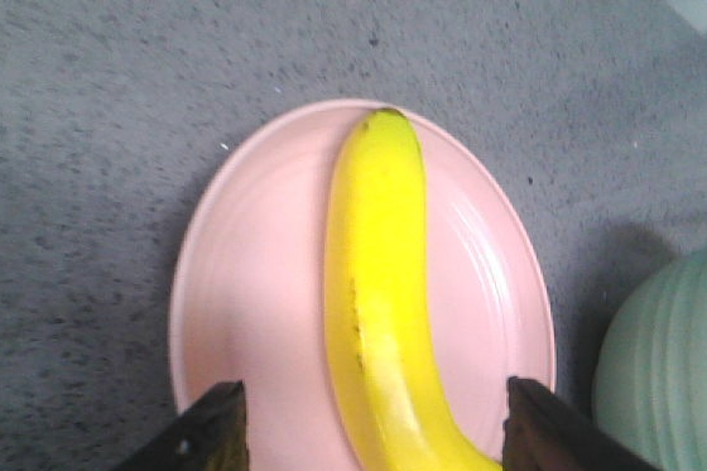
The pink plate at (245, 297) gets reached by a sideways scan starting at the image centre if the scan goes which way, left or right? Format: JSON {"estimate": "left"}
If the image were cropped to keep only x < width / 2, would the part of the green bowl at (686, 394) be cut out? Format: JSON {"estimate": "yes"}
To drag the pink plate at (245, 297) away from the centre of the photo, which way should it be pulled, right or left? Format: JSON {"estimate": "left"}
